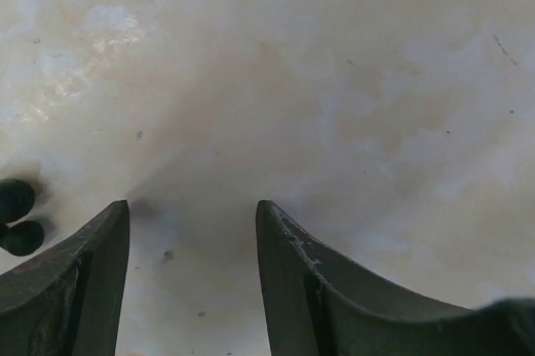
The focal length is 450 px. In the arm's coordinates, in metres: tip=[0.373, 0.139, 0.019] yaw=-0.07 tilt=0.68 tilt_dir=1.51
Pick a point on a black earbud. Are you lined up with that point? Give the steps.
Black earbud: pixel (6, 199)
Going straight down, the gripper lands at: (193, 206)
Error right in the image ≈ -0.061 m
Error up in the image ≈ 0.005 m
Image right, in the arm's axes = (cos(yaw), sin(yaw)) = (cos(-0.07), sin(-0.07)) = (0.998, -0.070)
Image up, in the arm's axes = (-sin(yaw), cos(yaw)) = (0.070, 0.998)
Move = error right × image right + error up × image up = -0.061 × (0.998, -0.070) + 0.005 × (0.070, 0.998) = (-0.061, 0.009) m
Goal = tip + move = (0.373, 0.139) + (-0.061, 0.009) = (0.312, 0.148) m
Length of the move = √((-0.061)² + 0.009²) = 0.062 m
Lined up (within 0.02 m)? 0.062 ≥ 0.02, so no
